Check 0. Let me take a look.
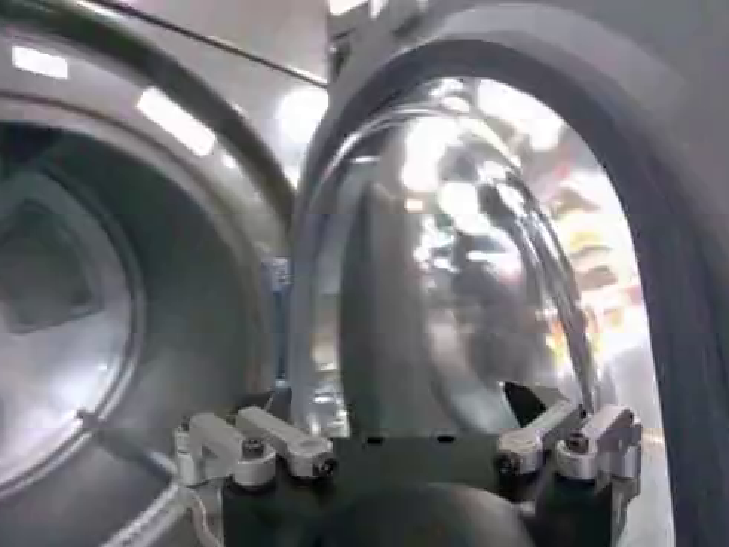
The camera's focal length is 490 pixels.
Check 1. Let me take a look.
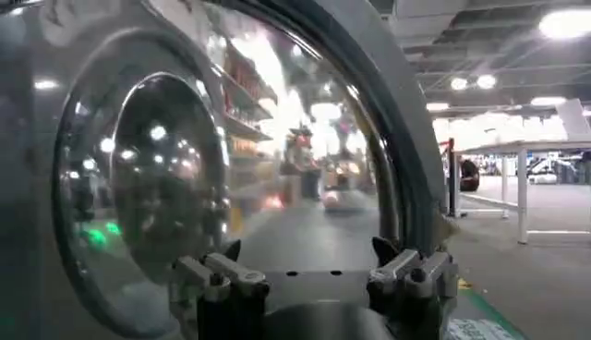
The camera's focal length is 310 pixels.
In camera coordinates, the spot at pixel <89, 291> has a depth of 36.5 centimeters.
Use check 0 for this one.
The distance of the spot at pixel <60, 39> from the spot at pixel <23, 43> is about 2.9 centimeters.
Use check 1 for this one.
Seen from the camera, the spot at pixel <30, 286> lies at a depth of 31.1 centimeters.
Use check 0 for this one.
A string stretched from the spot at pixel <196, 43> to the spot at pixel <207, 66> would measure 2.3 centimeters.
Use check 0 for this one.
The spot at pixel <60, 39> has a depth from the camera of 44.0 centimeters.
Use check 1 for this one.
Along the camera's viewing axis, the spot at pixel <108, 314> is 38.7 centimeters out.
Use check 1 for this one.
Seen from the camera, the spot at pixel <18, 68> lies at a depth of 32.3 centimeters.
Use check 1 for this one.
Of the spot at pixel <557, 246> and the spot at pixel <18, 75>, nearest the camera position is the spot at pixel <18, 75>.
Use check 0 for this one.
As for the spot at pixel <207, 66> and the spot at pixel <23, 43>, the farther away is the spot at pixel <207, 66>.
